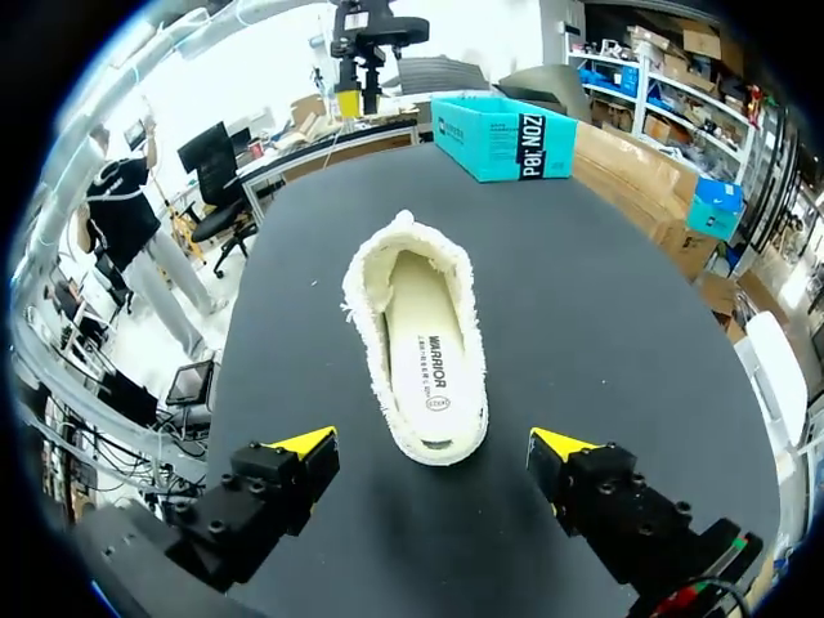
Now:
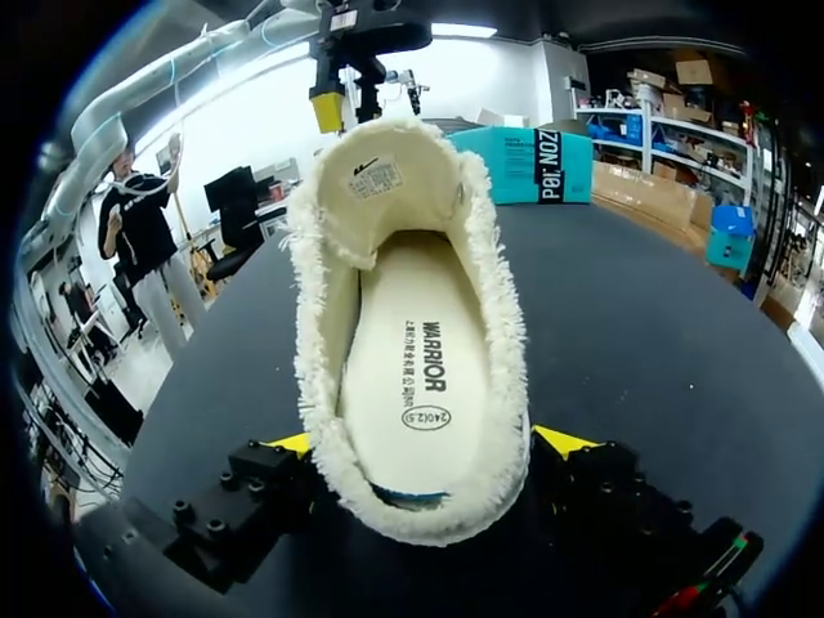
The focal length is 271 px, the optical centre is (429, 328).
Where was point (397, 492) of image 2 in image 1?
[428, 441]
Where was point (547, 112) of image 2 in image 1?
[537, 55]
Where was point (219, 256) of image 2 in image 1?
[201, 217]
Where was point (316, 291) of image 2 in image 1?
[377, 349]
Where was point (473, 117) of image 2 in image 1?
[457, 56]
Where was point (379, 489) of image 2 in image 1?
[420, 442]
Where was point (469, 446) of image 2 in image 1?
[457, 420]
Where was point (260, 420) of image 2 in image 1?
[326, 406]
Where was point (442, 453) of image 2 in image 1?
[445, 424]
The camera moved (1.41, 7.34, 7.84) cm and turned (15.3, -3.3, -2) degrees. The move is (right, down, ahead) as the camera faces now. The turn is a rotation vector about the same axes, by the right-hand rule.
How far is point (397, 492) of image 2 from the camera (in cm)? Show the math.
In image 1: (428, 441)
Lens distortion: too large to triangulate
Estimated depth ≈ 6.4 cm
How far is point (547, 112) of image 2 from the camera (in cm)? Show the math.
In image 1: (537, 55)
Lens distortion: too large to triangulate
Estimated depth ≈ 245.0 cm
